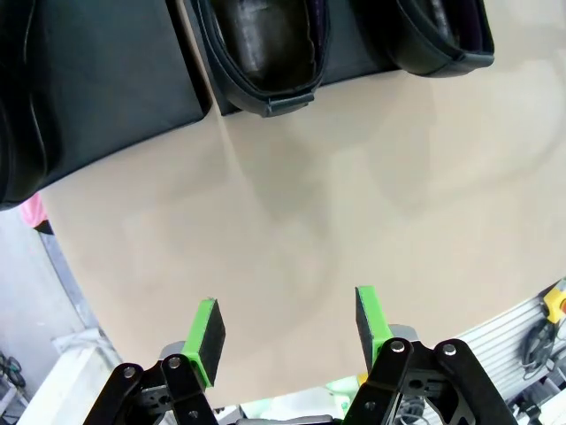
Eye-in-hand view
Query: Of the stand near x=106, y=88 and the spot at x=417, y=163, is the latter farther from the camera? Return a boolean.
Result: True
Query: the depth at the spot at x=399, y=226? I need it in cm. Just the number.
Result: 35.1
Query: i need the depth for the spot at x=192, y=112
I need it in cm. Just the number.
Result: 24.1
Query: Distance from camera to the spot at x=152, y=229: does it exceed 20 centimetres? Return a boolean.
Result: True
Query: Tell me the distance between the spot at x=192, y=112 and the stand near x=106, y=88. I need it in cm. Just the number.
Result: 7.7
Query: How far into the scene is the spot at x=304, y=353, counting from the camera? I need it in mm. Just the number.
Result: 392
